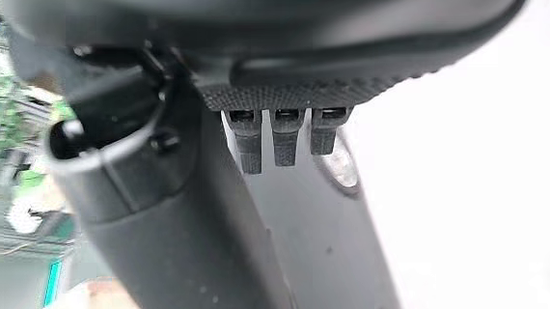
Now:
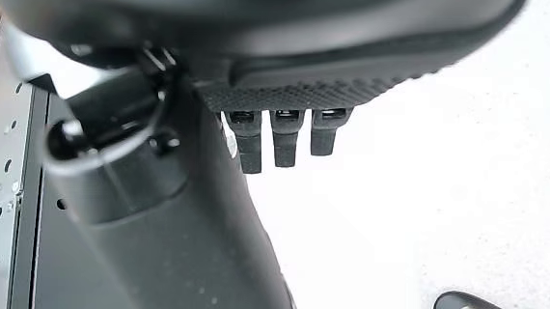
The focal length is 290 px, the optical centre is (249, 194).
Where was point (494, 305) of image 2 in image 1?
out of view
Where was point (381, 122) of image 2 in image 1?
[534, 124]
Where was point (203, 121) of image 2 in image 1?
on the gripper
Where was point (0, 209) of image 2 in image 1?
hidden
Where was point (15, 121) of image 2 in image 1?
hidden
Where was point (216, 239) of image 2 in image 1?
on the gripper
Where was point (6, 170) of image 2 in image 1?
hidden
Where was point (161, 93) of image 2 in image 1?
on the gripper
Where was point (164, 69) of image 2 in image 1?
on the gripper
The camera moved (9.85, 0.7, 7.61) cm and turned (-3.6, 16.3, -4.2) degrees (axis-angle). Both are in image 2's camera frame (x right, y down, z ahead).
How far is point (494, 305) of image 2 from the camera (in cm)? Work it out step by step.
Same point in image 1: out of view, so can't triangulate
Depth by eye ≈ 40.0 cm
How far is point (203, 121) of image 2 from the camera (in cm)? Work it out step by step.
Same point in image 1: it moves with the camera, so can't triangulate
Depth by eye ≈ 6.5 cm
